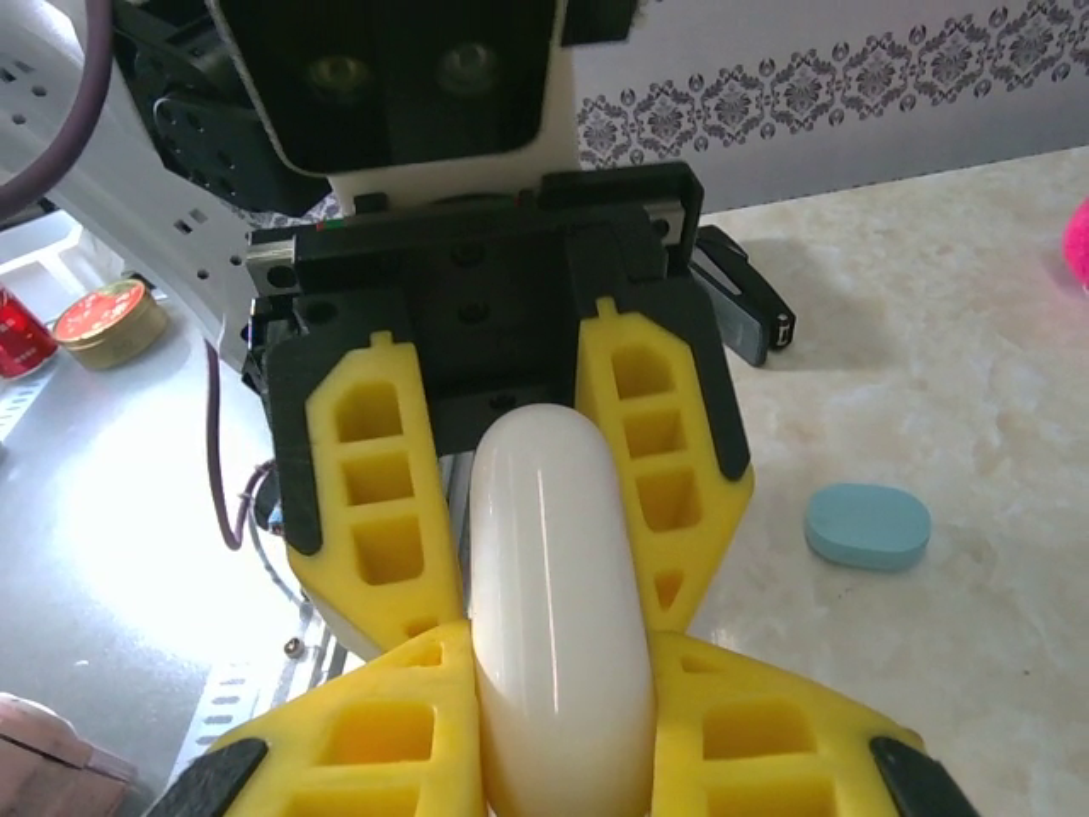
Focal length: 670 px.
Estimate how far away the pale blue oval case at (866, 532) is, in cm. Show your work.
Physical size ≈ 4.4 cm
Edges: (862, 569), (872, 486)
Apparent size = sqrt((872 - 862)^2 + (569 - 486)^2) = 84 px
Distance from the camera = focal length * physical size / apparent size = 670 * 4.4 / 84 = 35.1 cm
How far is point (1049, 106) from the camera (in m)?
0.578
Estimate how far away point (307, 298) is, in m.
0.123
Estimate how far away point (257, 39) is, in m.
0.081
